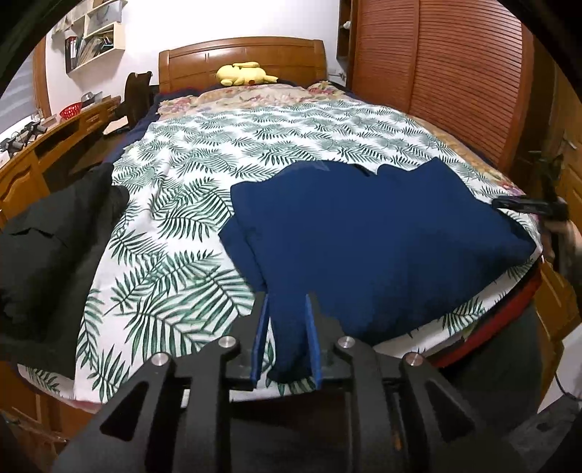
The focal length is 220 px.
Measure the straight-line distance from the wooden headboard at (x=239, y=54) to the bedspread at (x=204, y=203). I need it in centimetres.

180.3 cm

What's the depth of the bedspread at (x=204, y=203) in this frame in centimetres?

36.5 cm

Given pixel (x=293, y=64) and pixel (x=461, y=329), return the one farther from the camera.

Pixel (x=293, y=64)

Am I right that pixel (x=139, y=174) is closer to the camera than the wooden headboard at (x=239, y=54), or not? Return a boolean.

True

depth from camera for pixel (x=205, y=209)
I need it in centimetres.

35.7 cm

Is the camera closer to pixel (x=315, y=330) than to pixel (x=320, y=375)? Return a boolean.

False

